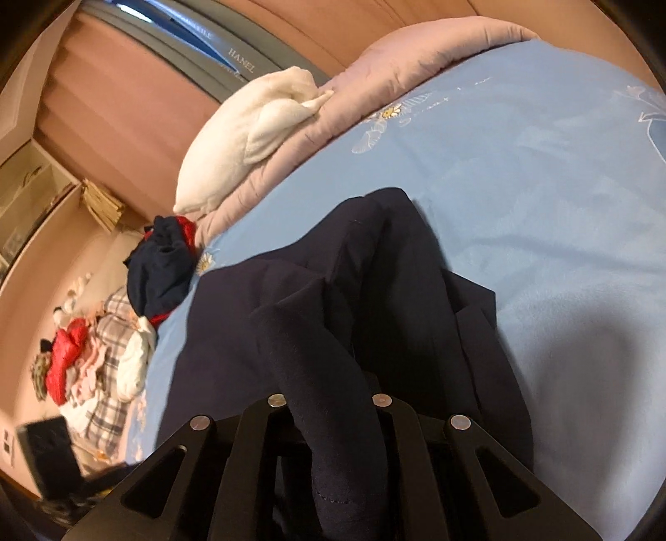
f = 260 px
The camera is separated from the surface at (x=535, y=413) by 7.4 cm.
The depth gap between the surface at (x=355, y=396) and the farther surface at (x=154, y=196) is 111.7 cm.
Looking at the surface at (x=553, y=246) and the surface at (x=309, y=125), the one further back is the surface at (x=309, y=125).
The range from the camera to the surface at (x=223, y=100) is 87.0 cm.
